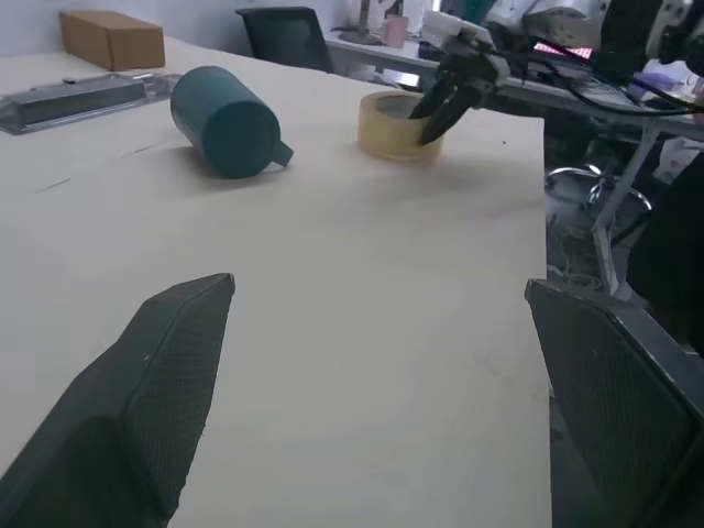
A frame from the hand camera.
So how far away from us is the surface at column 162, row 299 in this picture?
around 7.7 centimeters
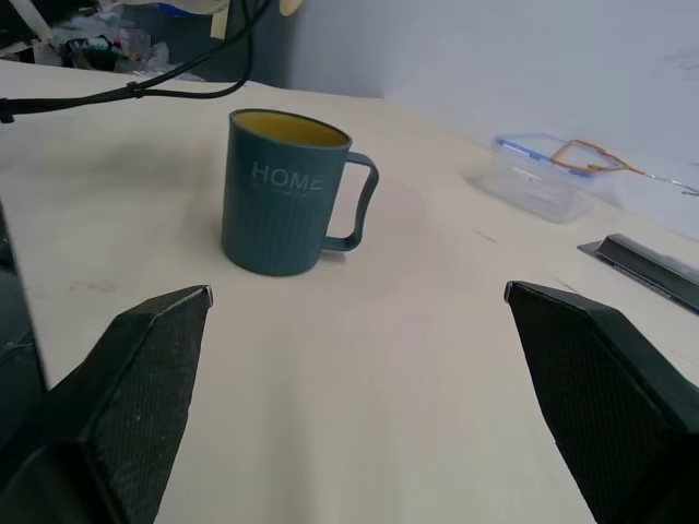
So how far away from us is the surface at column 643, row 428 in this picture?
around 6.0 centimeters
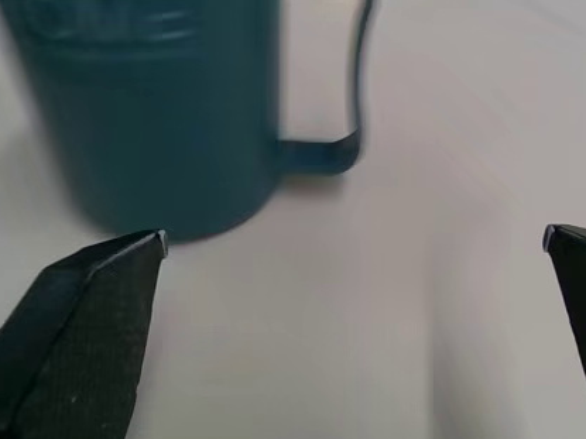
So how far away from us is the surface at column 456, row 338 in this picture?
around 14.7 centimeters
